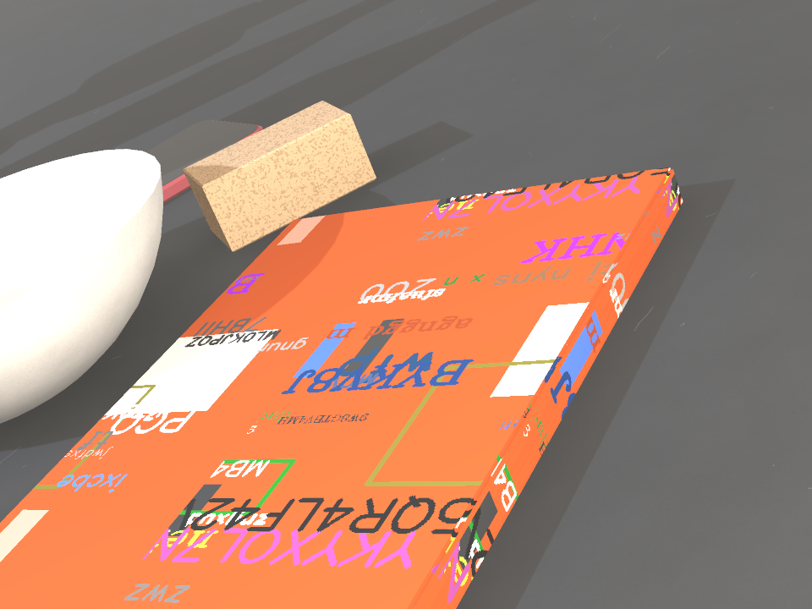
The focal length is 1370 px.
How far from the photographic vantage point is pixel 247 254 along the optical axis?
608mm

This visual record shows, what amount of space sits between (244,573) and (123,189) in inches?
11.28

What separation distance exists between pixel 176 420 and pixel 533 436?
0.134 m

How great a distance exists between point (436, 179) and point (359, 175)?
1.64 inches

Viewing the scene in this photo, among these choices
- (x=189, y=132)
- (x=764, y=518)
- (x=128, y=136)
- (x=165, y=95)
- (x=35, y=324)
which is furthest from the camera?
(x=165, y=95)

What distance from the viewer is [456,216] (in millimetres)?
521

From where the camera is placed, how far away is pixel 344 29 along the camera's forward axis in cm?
90.0

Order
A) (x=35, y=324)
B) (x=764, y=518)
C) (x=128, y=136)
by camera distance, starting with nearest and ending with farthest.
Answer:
(x=764, y=518), (x=35, y=324), (x=128, y=136)

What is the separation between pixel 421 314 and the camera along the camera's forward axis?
45.9 centimetres

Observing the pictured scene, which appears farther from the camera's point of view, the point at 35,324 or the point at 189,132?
the point at 189,132

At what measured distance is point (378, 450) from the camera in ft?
1.289

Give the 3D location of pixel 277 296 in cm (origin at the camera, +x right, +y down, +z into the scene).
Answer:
(-4.8, -0.3, 51.6)

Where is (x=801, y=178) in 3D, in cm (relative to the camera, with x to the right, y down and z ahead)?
(13.8, -4.4, 47.8)

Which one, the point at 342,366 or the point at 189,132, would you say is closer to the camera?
the point at 342,366

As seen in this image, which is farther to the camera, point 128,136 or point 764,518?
point 128,136

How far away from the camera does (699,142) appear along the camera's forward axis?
1.759ft

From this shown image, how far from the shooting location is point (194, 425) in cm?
44.8

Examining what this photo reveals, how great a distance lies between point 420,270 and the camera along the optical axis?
0.490 meters

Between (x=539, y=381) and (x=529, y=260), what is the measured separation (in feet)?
0.262

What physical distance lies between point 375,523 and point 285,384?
0.327 feet

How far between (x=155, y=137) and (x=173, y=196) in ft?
0.428

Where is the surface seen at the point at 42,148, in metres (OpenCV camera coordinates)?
(-0.243, -0.105, 0.914)

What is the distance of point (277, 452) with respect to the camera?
0.413 m
